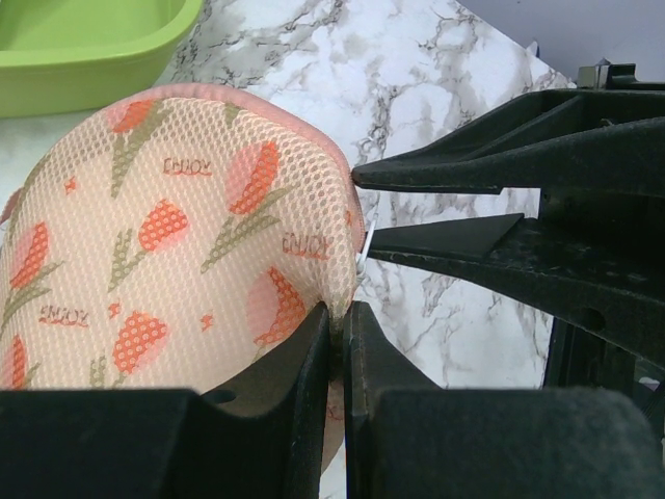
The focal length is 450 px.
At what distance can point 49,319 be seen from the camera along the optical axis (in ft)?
0.572

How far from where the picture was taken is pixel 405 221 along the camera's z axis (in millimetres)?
351

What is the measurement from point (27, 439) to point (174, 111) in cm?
16.2

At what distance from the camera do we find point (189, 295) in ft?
0.539

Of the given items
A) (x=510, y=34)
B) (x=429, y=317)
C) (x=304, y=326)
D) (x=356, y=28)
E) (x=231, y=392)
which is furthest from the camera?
(x=510, y=34)

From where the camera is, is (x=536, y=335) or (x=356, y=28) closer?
(x=536, y=335)

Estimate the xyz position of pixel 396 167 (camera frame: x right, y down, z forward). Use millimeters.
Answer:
(21, -26, 144)

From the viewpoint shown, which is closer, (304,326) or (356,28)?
(304,326)

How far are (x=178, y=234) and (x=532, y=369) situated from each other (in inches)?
11.58

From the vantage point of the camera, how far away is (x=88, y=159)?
0.603 feet

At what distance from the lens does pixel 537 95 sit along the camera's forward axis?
0.530 feet

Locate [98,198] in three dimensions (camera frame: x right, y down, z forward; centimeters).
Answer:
(-9.0, -2.0, 18.0)

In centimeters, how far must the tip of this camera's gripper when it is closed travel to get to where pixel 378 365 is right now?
6.0

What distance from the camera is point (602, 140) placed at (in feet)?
0.351

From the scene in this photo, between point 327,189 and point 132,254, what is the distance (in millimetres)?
81

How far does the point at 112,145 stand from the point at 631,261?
18.7 centimetres

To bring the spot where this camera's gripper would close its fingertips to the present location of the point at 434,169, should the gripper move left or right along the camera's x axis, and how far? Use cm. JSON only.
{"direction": "right", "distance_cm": 2.9}

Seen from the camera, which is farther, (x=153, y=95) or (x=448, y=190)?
(x=153, y=95)

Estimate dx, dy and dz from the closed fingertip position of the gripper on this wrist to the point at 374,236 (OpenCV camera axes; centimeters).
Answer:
(1.3, -2.5, 1.0)

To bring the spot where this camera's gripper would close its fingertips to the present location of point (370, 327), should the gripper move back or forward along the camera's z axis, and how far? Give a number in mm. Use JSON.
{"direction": "back", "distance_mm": 34}

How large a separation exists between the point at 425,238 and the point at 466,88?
0.321 metres

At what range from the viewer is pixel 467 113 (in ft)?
1.350

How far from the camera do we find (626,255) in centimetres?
12.5

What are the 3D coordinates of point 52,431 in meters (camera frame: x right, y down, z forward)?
(-0.020, 0.013, 0.033)

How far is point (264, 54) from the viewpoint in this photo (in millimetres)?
359

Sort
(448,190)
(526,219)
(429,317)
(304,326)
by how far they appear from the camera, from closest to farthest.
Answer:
(304,326)
(448,190)
(526,219)
(429,317)

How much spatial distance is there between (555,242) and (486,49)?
383mm
